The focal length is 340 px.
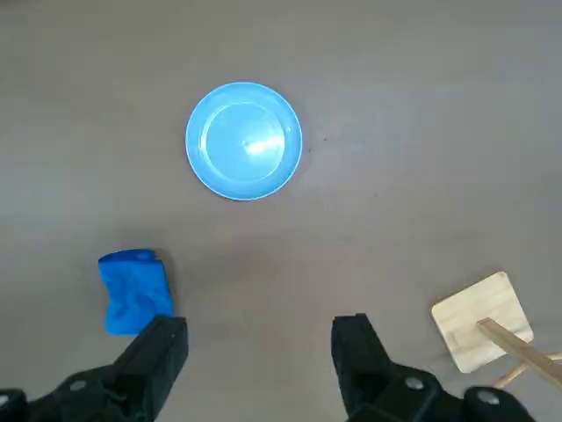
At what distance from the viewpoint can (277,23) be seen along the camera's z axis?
57.5cm

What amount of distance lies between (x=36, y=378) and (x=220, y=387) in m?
0.351

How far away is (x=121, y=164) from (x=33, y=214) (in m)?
0.184

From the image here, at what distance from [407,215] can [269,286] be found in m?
0.286

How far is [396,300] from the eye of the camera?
647 millimetres

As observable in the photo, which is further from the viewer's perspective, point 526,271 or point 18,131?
point 526,271

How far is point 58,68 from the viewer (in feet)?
1.877

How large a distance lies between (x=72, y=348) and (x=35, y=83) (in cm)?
48.3

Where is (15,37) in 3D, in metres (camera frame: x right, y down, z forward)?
(-0.447, -0.296, 0.564)

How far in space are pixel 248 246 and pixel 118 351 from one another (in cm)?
32.2

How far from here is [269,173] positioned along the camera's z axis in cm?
59.9

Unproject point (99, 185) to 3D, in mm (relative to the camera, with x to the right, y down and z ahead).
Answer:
(-327, -53, 599)

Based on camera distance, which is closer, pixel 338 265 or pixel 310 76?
pixel 310 76

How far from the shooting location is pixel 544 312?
661mm

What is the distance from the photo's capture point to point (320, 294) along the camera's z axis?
0.639m

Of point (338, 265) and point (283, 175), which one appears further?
point (338, 265)

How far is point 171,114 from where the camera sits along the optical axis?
589 millimetres

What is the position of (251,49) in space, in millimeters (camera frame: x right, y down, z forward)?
(-55, -283, 580)

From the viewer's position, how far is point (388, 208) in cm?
62.3

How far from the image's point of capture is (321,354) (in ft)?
2.151

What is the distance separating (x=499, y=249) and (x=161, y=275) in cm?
62.6
